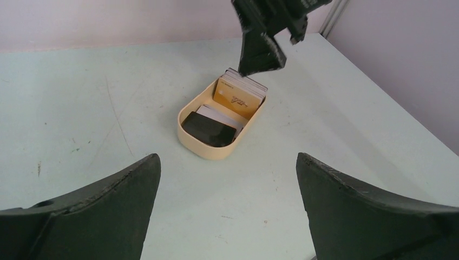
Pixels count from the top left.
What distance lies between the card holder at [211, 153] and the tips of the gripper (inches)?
8 in
